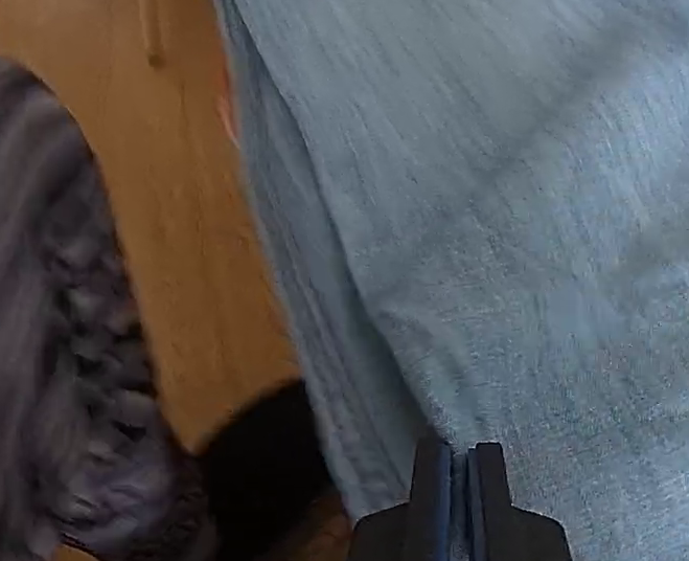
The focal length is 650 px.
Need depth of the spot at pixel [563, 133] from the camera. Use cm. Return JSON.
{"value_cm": 18.7}

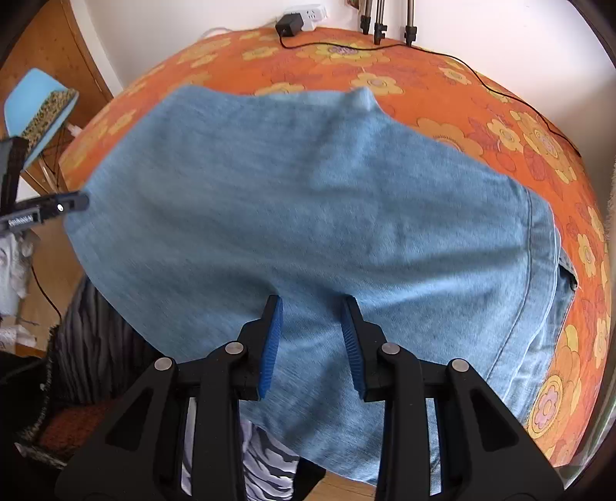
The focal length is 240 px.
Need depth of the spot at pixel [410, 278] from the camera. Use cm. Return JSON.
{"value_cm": 11.8}

